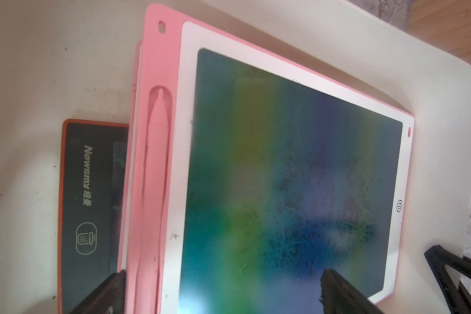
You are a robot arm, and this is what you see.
What about the tablet at (272, 182), within 4 inches of the jaw tips?
Options: Yes | No
Answer:
Yes
